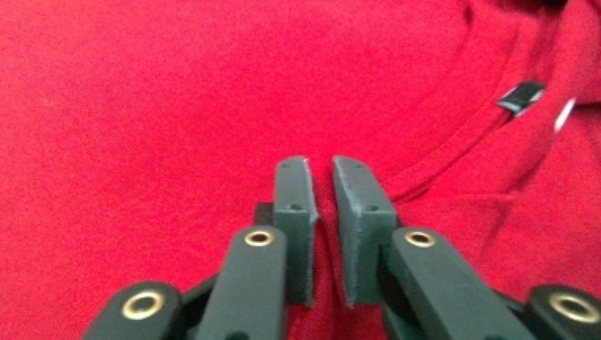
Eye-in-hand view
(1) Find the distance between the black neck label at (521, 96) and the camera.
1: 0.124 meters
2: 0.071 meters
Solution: 1
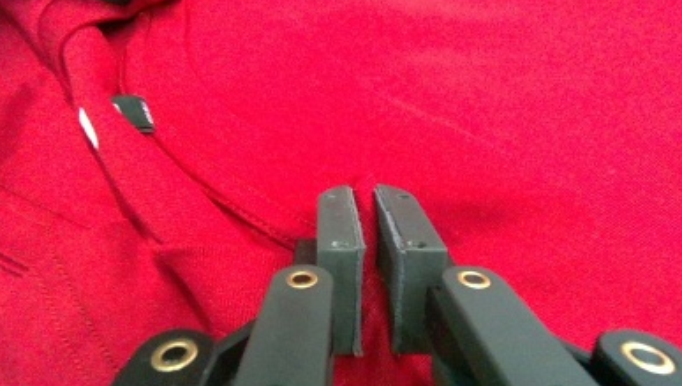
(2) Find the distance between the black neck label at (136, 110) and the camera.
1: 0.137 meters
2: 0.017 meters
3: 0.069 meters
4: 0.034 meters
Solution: 1
